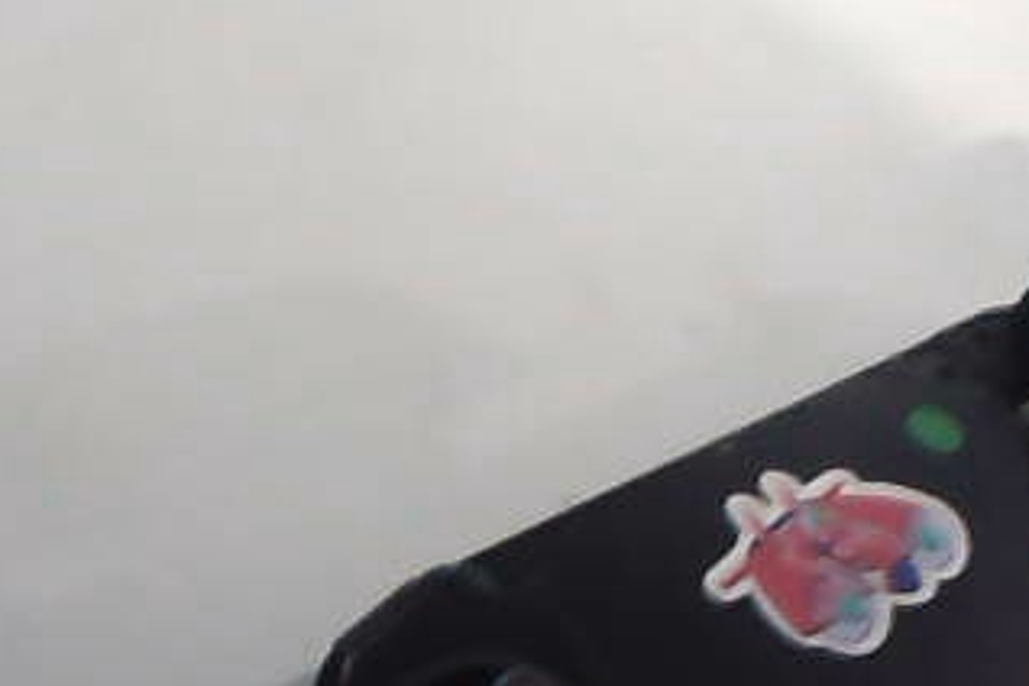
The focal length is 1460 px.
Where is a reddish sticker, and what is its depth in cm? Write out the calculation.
Position in the image: (833, 551)
Endpoints: (740, 533), (933, 589)
Apparent size = √((933 - 740)² + (589 - 533)²) = 201 px
Real size ≈ 3.5 cm
Distance from the camera = focal length · real size / apparent size = 1460 · 3.5 / 201 = 25.4 cm
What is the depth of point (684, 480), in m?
0.259
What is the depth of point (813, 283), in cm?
34.0
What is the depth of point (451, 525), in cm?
27.4
